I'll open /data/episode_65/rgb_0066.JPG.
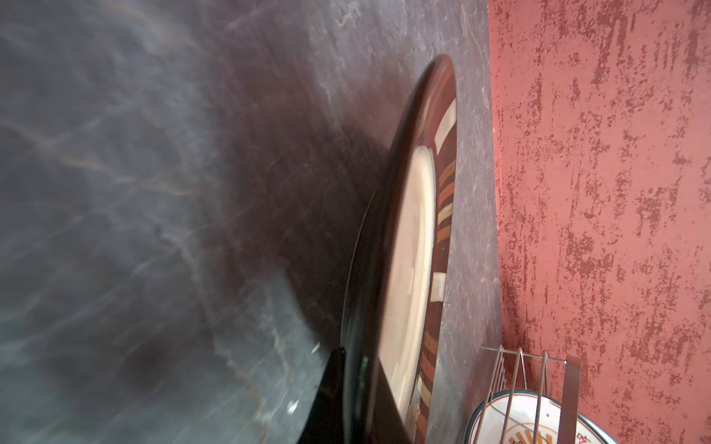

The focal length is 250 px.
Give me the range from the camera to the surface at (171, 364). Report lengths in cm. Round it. 9
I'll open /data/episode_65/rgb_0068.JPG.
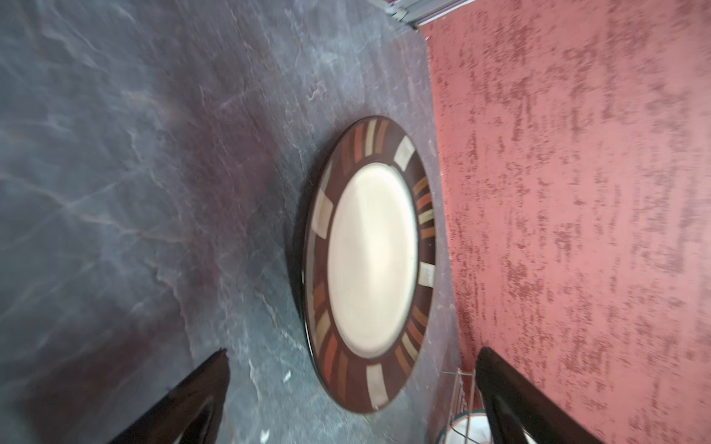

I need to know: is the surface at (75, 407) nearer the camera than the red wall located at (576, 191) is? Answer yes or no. yes
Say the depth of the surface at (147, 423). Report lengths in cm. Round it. 6
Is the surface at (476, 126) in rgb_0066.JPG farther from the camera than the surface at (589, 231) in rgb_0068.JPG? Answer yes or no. no
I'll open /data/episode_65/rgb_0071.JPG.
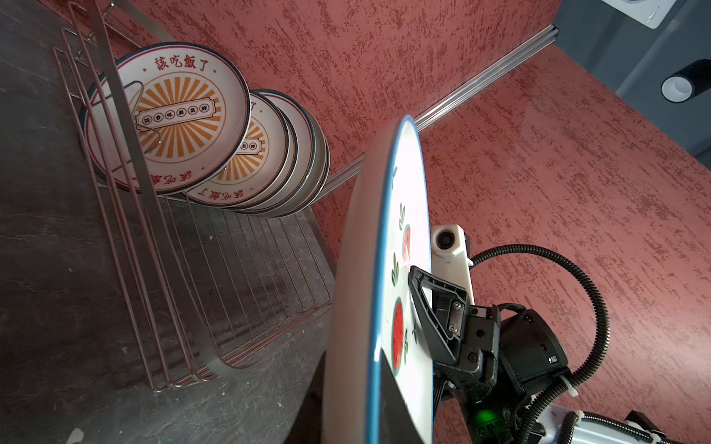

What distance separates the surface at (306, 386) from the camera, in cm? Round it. 41
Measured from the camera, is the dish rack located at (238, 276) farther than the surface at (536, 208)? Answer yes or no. no
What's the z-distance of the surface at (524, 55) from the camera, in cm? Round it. 80
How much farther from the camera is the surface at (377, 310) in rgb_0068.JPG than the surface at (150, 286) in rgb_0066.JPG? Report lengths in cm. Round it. 14
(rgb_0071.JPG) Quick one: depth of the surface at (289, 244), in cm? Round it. 60
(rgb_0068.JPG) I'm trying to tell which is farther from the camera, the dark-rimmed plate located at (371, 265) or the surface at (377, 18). surface at (377, 18)
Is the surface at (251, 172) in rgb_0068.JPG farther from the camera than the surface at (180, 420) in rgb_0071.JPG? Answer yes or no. no
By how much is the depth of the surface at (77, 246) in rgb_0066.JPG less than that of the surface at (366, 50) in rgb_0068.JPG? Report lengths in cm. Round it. 16
